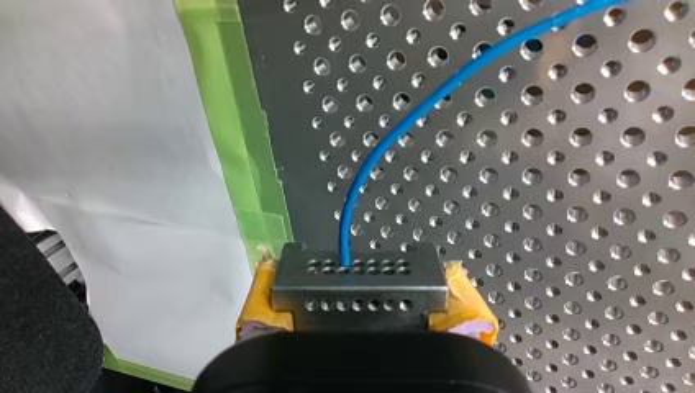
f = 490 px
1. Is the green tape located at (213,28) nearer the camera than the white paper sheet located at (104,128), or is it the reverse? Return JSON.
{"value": "green tape"}
